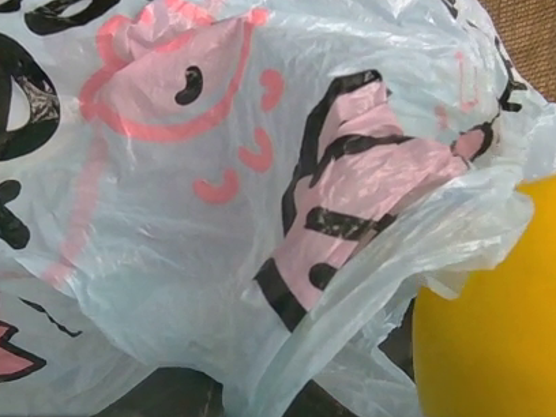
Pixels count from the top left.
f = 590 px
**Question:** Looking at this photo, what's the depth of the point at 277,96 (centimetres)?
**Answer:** 10.7 centimetres

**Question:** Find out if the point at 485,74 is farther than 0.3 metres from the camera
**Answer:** No

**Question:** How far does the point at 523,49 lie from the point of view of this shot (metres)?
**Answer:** 0.268 metres

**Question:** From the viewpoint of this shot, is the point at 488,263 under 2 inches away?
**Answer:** No

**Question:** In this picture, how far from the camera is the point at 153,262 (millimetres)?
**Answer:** 112 millimetres

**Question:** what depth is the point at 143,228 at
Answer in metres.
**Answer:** 0.113 metres

